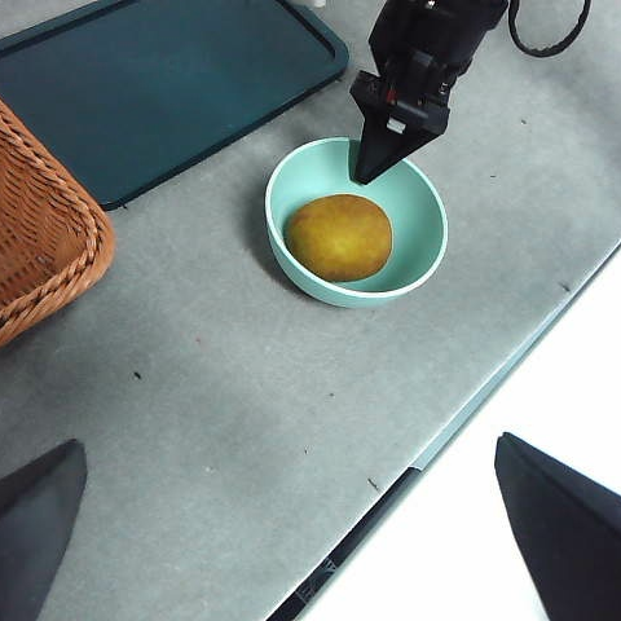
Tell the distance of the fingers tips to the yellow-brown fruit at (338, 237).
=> 10.3 in
